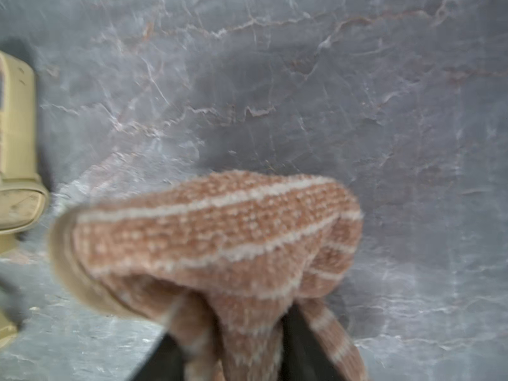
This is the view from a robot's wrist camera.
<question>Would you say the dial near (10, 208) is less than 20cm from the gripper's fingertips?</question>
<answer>Yes.</answer>
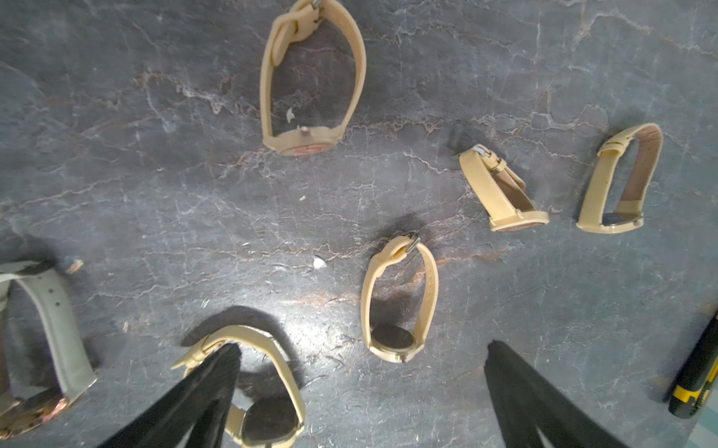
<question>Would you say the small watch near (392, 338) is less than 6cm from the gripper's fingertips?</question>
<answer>No.</answer>
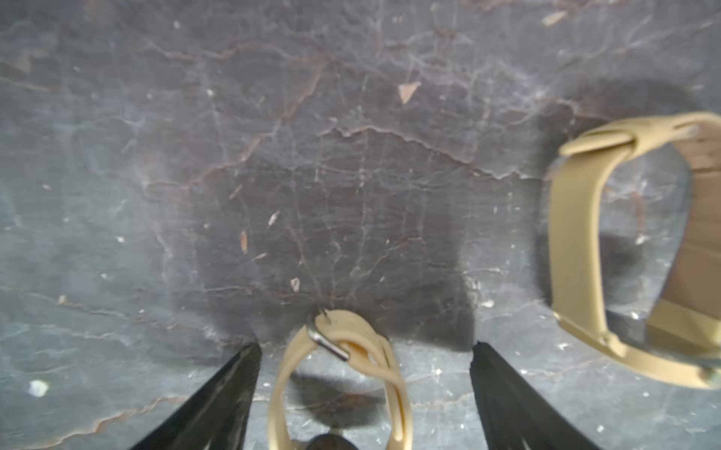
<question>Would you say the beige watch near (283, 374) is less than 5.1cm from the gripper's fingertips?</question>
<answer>Yes.</answer>
